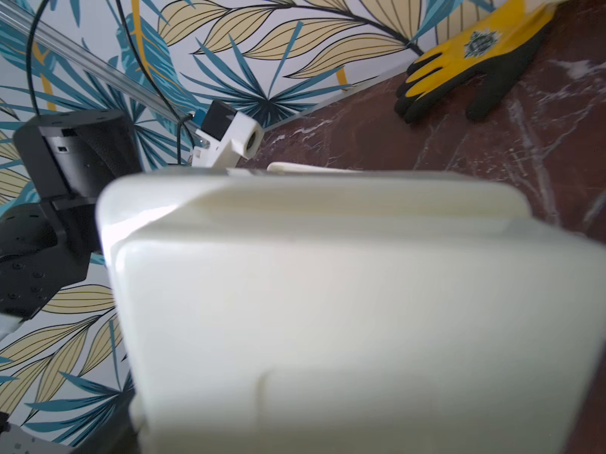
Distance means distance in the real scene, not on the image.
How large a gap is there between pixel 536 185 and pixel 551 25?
0.19m

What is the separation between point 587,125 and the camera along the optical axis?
10.09 inches

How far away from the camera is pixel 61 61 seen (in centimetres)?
61.9

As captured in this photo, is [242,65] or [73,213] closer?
[73,213]

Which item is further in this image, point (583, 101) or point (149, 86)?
point (149, 86)

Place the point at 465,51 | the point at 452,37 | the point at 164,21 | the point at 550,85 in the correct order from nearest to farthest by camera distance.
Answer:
1. the point at 550,85
2. the point at 465,51
3. the point at 452,37
4. the point at 164,21

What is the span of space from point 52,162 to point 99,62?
26.43 inches

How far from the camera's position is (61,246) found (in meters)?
0.20

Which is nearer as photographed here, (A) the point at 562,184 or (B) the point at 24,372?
(A) the point at 562,184

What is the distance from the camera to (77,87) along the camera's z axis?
0.65m

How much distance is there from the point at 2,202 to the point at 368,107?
32.14 inches

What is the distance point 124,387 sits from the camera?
0.73 metres

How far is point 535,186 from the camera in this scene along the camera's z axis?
10.64 inches

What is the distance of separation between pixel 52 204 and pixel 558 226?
45.1 centimetres

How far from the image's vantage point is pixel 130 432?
0.191 ft

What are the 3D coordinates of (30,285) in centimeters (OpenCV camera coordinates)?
(-21.8, 4.3, 20.3)

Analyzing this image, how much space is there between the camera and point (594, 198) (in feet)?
0.78

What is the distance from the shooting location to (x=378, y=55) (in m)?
0.47

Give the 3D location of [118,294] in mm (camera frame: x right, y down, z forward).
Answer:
(-34, 12, 47)

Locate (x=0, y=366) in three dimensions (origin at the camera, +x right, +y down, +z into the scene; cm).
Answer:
(-66.3, 28.5, 55.8)

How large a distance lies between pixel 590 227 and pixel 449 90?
219mm

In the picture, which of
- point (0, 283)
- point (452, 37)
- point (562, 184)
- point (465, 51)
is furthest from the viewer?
point (452, 37)

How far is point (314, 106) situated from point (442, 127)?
33.2 centimetres
